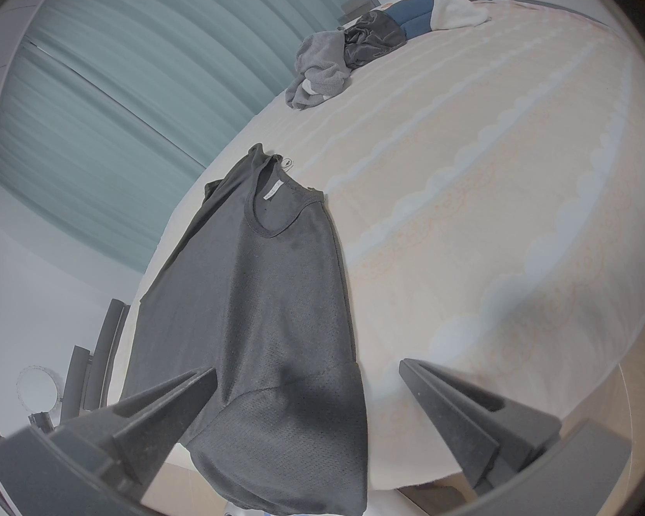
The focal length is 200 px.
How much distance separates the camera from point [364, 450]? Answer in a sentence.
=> The depth of point [364, 450] is 7.1 cm.
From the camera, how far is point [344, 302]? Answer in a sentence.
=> Point [344, 302] sits 11.7 cm from the camera.
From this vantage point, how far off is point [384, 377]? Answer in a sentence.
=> The scene depth at point [384, 377] is 8.6 cm.
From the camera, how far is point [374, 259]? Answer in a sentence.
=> Point [374, 259] is at a depth of 12.2 cm.
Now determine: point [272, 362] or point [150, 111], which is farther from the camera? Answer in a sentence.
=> Between point [272, 362] and point [150, 111], the more distant from the lens is point [150, 111].
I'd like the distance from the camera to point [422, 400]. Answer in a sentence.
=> Point [422, 400] has a depth from the camera of 6.6 cm.
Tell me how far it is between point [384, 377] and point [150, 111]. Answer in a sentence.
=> The estimated distance from point [150, 111] to point [384, 377] is 188.4 cm.
